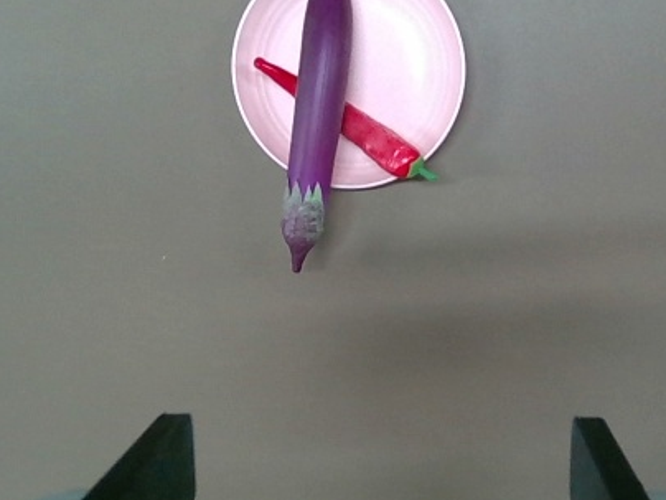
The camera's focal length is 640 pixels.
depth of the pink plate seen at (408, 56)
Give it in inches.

21.5

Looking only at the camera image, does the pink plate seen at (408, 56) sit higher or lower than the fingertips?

higher

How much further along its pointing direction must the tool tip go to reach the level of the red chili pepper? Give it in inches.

15.0

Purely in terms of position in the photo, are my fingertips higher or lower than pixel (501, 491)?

higher

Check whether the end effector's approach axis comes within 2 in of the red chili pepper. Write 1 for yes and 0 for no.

0

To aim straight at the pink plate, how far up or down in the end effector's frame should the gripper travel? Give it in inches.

up 5.5

